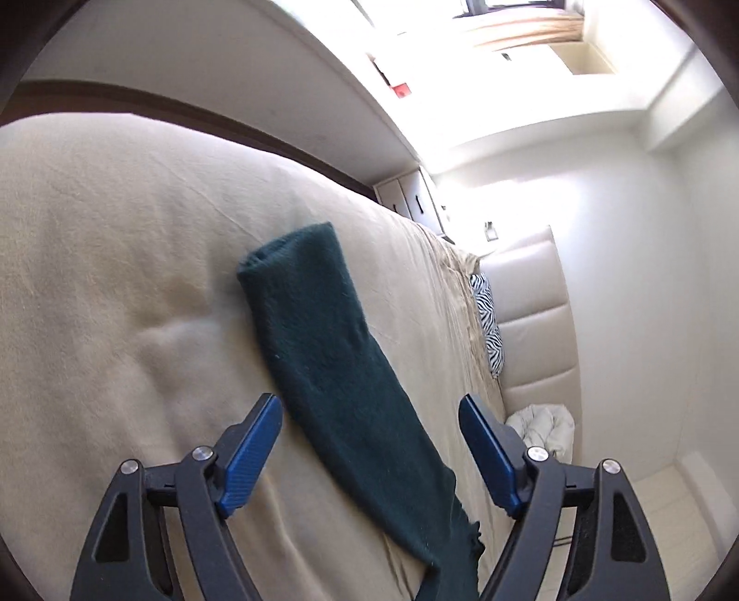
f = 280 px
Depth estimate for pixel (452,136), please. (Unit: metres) 1.44
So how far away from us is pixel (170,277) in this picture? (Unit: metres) 0.10
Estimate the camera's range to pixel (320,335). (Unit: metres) 0.17
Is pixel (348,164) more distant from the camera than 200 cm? No
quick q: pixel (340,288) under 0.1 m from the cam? No
